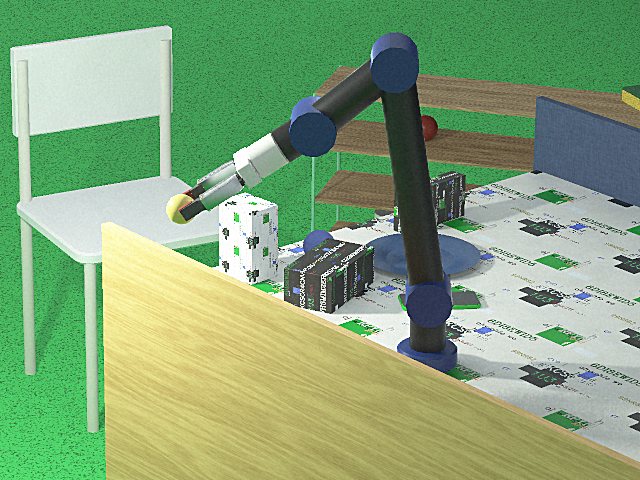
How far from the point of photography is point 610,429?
4749mm

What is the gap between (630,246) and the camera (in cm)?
558.5

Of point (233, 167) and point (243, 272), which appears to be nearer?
point (233, 167)

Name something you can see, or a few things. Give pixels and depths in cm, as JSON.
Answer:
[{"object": "box", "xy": [248, 238], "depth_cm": 533.0}]

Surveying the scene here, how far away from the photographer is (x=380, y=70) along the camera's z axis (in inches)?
187.30

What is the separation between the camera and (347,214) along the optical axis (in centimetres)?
783.1

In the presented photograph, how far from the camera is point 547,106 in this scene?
5948mm

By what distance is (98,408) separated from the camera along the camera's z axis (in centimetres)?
641.3

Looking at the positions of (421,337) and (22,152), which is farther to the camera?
(22,152)

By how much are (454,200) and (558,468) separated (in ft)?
4.585

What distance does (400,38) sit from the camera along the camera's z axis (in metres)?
4.795

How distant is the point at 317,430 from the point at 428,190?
1.568ft

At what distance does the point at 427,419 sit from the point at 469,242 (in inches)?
40.70

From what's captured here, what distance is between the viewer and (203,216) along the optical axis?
649.5 cm

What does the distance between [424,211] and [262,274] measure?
60.0cm

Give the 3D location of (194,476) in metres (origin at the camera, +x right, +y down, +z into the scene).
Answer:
(-0.242, 0.456, 5.188)

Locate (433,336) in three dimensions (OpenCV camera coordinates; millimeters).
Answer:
(209, 178, 4955)

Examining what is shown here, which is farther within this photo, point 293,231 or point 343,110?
point 293,231
